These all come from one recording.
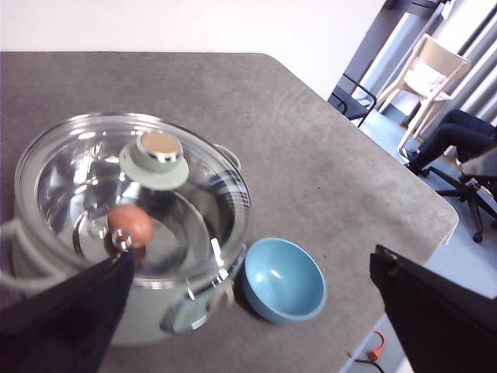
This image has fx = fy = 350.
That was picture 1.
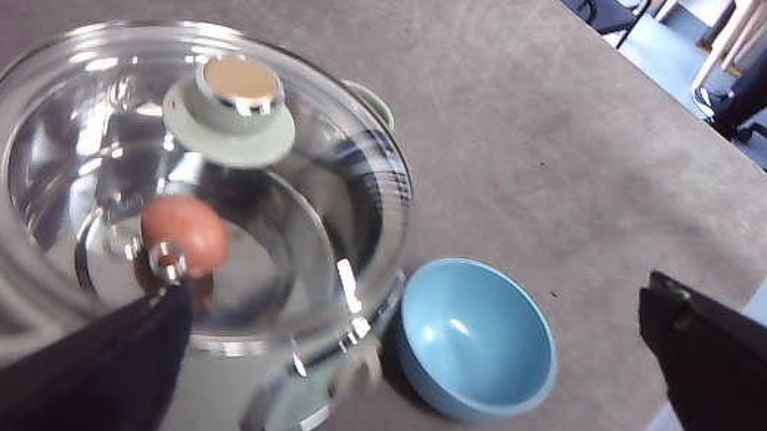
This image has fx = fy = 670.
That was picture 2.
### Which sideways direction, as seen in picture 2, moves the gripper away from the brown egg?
right

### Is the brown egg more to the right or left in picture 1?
left

